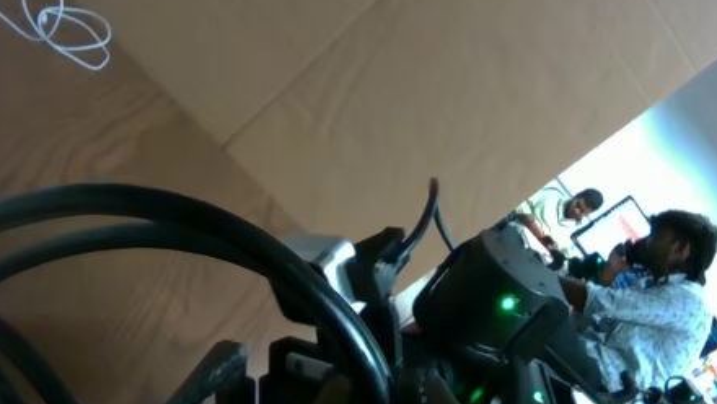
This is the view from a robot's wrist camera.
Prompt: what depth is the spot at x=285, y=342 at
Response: Roughly 30.4 centimetres from the viewpoint.

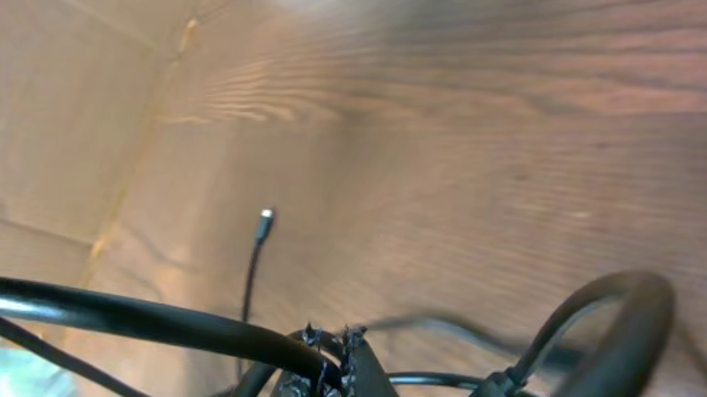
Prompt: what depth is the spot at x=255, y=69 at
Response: Roughly 58.0 centimetres from the viewpoint.

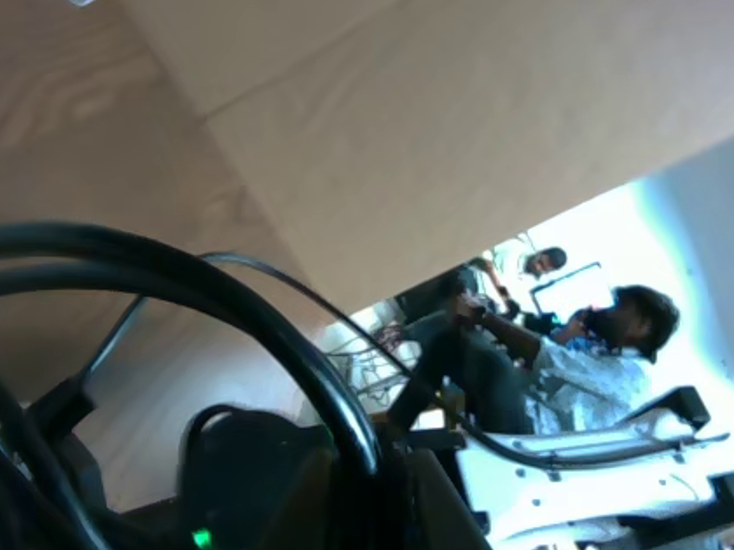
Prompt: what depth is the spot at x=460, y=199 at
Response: Roughly 91.8 centimetres from the viewpoint.

